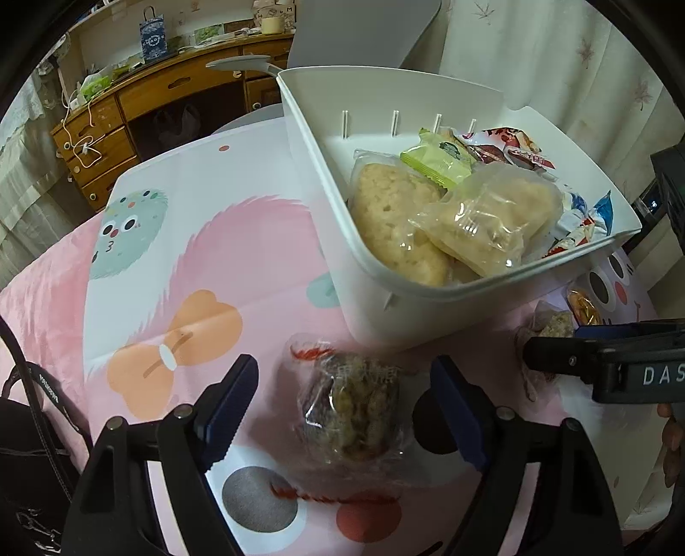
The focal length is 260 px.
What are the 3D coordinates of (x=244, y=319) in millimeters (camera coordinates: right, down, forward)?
(-58, 18, 151)

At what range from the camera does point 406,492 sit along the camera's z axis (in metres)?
0.107

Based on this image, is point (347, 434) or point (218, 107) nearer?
point (347, 434)

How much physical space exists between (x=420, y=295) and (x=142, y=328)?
0.577 ft

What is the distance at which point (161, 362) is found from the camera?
13.3 cm

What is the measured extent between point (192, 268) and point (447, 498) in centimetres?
22.1

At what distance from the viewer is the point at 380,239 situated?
13.2cm

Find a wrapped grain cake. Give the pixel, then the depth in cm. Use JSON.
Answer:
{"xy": [355, 411], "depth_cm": 10.4}

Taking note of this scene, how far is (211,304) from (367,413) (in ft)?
0.379

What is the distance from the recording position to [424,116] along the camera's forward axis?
250mm

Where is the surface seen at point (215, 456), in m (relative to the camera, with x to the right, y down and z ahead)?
(-0.038, 0.050, 0.062)

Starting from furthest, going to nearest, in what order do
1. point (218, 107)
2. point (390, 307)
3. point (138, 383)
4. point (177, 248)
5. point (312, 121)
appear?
point (218, 107) → point (312, 121) → point (177, 248) → point (138, 383) → point (390, 307)

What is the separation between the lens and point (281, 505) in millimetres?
100

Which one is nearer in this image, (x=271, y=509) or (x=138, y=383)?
(x=271, y=509)

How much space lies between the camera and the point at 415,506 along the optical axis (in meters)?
0.102

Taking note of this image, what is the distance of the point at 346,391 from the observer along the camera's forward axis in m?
0.106

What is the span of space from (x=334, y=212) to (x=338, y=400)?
76 mm

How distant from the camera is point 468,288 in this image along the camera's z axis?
0.221 ft
